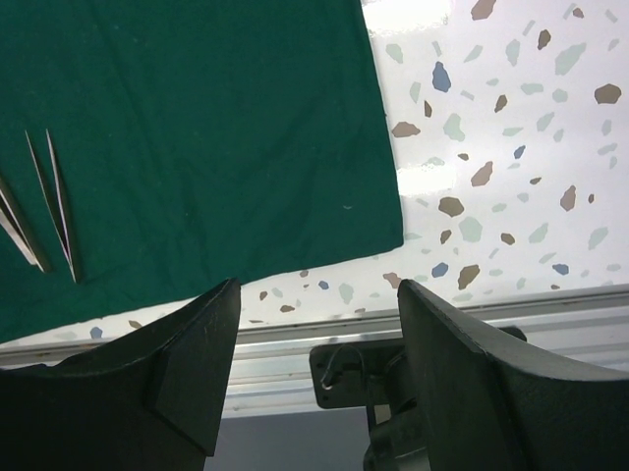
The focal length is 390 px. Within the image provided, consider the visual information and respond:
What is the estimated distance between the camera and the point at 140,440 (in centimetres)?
6.9

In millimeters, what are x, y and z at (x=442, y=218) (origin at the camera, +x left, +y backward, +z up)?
(-100, -320, 19)

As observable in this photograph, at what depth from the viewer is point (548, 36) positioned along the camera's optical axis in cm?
26.9

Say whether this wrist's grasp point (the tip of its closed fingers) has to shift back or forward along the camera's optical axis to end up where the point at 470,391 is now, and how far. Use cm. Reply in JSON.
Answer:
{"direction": "back", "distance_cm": 7.0}

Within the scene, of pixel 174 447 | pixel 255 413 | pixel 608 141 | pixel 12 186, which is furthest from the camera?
pixel 255 413

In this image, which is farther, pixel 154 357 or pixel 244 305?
pixel 244 305

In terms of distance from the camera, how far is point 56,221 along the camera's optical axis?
0.326 meters

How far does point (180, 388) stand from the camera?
3.45 inches

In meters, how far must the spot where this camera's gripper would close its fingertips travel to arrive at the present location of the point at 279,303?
0.213

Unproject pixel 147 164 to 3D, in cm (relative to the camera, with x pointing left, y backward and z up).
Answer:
(14.0, -30.9, 6.2)

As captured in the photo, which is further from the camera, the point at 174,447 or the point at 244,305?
the point at 244,305

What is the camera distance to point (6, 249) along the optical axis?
13.35 inches

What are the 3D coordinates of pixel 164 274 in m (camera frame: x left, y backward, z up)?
(0.140, -0.342, -0.029)

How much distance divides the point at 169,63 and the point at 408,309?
0.841 feet

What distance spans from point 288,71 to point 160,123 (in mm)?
107

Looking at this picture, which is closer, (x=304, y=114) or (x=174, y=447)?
(x=174, y=447)

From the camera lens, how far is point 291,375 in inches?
15.05

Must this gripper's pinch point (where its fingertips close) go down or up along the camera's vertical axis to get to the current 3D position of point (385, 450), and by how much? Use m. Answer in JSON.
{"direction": "down", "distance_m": 0.120}

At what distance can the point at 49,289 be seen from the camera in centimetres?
35.2

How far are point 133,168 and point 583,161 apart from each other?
35.7 centimetres

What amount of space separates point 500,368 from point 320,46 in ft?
0.872

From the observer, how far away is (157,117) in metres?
0.296

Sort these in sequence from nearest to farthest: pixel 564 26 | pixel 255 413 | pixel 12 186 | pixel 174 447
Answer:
pixel 174 447 < pixel 564 26 < pixel 12 186 < pixel 255 413

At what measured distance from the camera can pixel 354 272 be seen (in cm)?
34.1

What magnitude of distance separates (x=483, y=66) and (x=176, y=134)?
23.5 cm

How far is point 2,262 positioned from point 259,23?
0.308 meters

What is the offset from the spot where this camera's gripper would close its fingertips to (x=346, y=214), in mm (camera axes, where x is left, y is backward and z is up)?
(-21, -168, 40)
